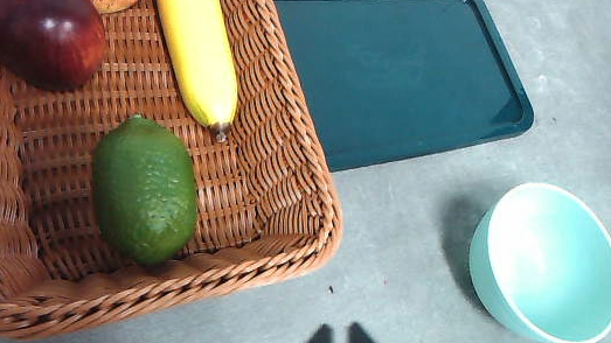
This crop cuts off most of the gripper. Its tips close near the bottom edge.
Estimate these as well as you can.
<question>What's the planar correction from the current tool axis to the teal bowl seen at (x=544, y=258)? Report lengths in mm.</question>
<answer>right: 170 mm and down: 122 mm</answer>
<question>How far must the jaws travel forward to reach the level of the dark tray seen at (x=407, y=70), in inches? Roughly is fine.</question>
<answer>about 15 in</answer>
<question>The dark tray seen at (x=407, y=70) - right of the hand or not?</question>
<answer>yes</answer>
